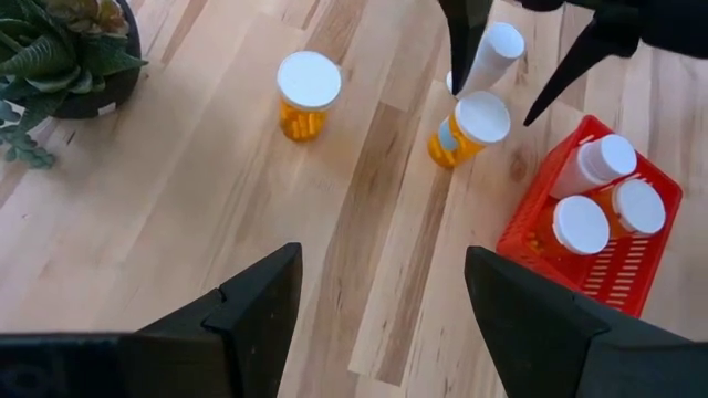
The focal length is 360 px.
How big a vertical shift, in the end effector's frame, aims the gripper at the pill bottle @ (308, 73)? Up: 0.055 metres.
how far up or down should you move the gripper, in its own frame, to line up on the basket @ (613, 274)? Down: 0.109 metres.
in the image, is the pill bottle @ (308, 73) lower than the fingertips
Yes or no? No.
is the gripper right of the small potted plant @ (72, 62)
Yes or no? Yes.
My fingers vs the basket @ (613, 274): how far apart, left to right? Right: 0.213 metres.
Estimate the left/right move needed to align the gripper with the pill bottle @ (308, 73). Left: 0.045 metres.
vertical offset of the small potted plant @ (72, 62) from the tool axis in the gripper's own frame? Up: 0.062 metres.
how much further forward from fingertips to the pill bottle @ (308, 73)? 0.171 metres.
